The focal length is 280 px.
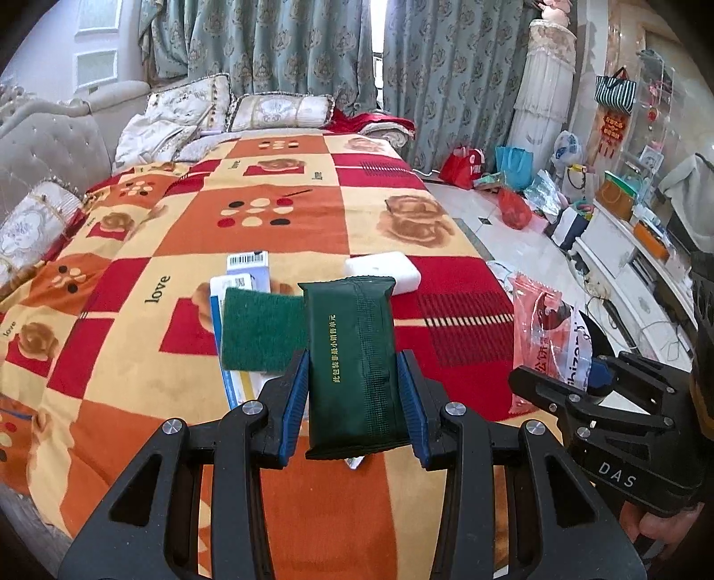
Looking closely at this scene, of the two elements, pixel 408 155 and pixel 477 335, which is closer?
pixel 477 335

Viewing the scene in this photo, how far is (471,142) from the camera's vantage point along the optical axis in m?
2.001

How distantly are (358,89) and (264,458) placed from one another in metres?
2.035

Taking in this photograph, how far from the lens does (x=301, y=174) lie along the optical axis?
0.627 meters

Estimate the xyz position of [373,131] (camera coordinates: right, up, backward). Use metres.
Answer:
(0.102, 0.797, -1.206)

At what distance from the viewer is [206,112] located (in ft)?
4.351

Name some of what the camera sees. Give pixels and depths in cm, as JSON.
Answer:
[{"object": "dark green tissue pack", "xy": [353, 357], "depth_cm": 11.6}, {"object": "patterned blanket", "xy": [276, 214], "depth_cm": 47.7}]

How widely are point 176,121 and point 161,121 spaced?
110 millimetres

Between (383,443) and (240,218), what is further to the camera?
(240,218)

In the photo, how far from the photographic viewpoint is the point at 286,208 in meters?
0.491

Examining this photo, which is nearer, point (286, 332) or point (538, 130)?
point (286, 332)

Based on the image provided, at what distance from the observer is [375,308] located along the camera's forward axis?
0.419 feet

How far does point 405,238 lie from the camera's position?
45.3 centimetres

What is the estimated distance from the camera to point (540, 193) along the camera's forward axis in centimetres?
164.2

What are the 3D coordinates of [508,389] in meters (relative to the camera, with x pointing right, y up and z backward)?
(0.174, -0.109, -0.260)

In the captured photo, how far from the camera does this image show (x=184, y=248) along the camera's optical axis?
15.37 inches

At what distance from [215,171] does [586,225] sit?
2072 mm

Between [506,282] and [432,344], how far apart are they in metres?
0.786
